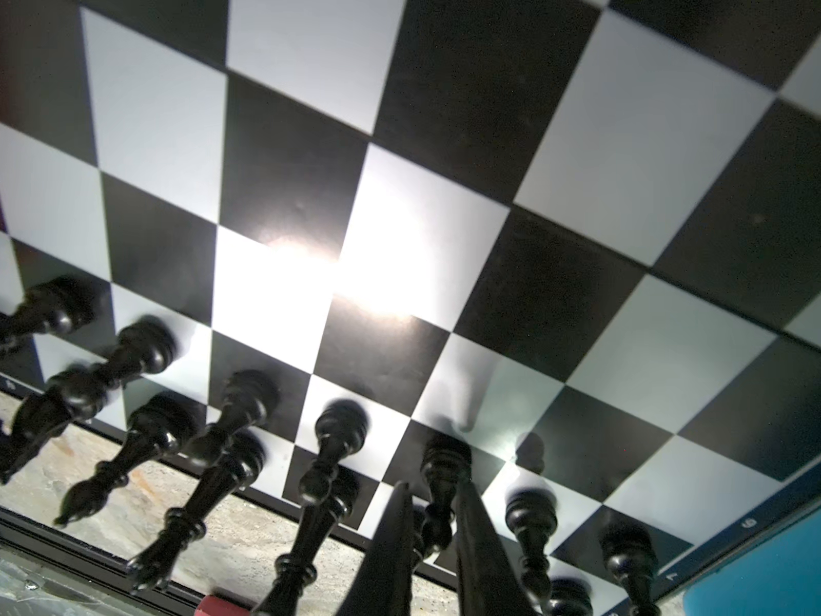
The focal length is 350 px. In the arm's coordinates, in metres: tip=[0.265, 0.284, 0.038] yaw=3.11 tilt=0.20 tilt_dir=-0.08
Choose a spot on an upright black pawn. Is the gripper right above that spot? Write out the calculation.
Upright black pawn: pixel (441, 475)
Spot straight below the gripper: (433, 477)
Gap right in the picture ≈ 0.002 m
Gap up in the picture ≈ 0.000 m
Picture right, in the arm's axes = (cos(yaw), sin(yaw)) = (cos(3.11), sin(3.11)) = (-1.000, 0.032)
Picture up, in the arm's axes = (-sin(yaw), cos(yaw)) = (-0.032, -1.000)
Move = gap right × picture right + gap up × picture up = 0.002 × (-1.000, 0.032) + 0.000 × (-0.032, -1.000) = (-0.002, 0.000) m
Goal = tip + move = (0.265, 0.284) + (-0.002, 0.000) = (0.263, 0.284) m
Distance to move = √((-0.002)² + 0.000²) = 0.002 m
Lined up (within 0.02 m)? 0.002 < 0.02, so yes
